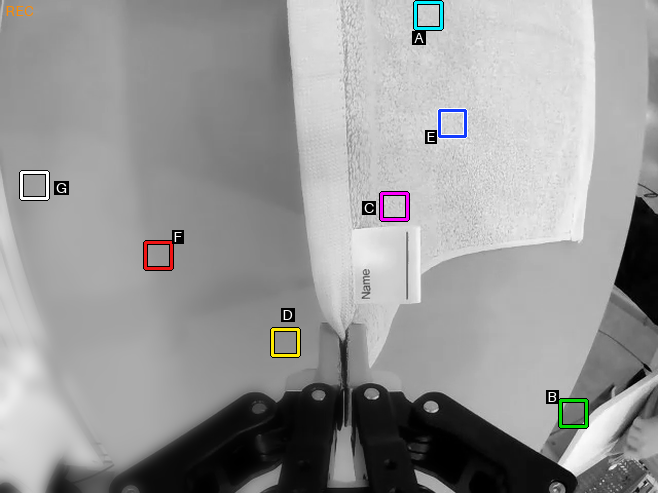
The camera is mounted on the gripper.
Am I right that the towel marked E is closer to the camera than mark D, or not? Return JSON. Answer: {"value": true}
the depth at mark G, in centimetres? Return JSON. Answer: {"value_cm": 19.2}
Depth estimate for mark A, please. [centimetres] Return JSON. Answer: {"value_cm": 20.7}
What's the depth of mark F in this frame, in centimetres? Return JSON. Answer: {"value_cm": 23.4}
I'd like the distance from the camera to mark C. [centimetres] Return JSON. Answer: {"value_cm": 24.6}
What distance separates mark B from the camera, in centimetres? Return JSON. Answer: {"value_cm": 221.3}
